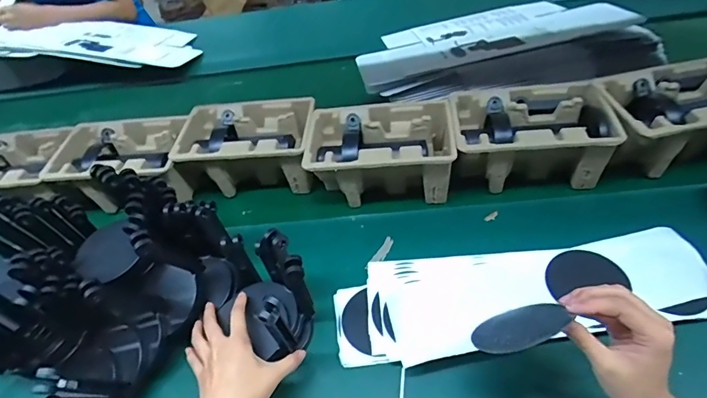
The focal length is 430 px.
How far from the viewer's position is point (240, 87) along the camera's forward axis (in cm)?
105.0

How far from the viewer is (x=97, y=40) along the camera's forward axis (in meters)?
1.17

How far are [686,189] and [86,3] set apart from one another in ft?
5.33

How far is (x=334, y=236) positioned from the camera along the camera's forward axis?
644 millimetres

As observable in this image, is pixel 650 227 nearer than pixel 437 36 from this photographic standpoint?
Yes

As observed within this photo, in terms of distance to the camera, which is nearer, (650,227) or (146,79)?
(650,227)

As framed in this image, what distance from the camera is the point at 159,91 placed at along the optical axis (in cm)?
112.6

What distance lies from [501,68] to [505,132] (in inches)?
7.10

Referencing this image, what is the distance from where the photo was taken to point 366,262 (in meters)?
0.62

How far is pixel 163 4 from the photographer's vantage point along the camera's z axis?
2057 millimetres

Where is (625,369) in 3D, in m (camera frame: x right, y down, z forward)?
(0.233, 0.146, 0.366)

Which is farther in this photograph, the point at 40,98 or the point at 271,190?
the point at 40,98

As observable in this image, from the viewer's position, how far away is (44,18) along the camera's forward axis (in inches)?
49.51

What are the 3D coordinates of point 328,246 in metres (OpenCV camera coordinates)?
(-0.036, 0.069, 0.627)

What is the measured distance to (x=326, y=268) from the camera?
602 mm

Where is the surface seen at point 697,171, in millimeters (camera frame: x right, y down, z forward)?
(527, -41, 654)

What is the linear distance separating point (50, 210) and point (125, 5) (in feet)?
3.40

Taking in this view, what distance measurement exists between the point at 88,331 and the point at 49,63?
0.89 meters

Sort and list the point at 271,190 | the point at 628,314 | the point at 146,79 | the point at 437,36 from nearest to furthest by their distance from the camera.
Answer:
the point at 628,314 < the point at 271,190 < the point at 437,36 < the point at 146,79

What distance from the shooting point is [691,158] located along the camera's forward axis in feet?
2.10

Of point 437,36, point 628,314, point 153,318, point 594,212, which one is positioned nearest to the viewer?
point 628,314

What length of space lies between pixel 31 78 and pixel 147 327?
3.239 feet

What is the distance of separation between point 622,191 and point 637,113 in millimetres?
129
